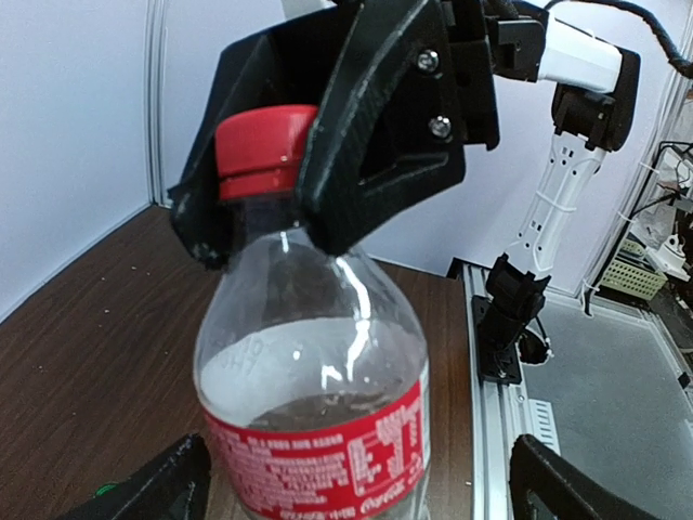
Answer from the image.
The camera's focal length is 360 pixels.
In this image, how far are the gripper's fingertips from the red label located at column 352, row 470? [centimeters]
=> Around 2.9 cm, I'd say.
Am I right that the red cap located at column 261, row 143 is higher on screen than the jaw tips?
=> Yep.
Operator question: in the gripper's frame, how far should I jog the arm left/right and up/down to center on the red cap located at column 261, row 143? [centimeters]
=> Shift 2.0 cm to the left and 8.2 cm up.
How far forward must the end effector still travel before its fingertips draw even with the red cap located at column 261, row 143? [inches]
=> Looks like 0.4 in.
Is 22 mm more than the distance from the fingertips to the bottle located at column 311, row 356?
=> Nope.
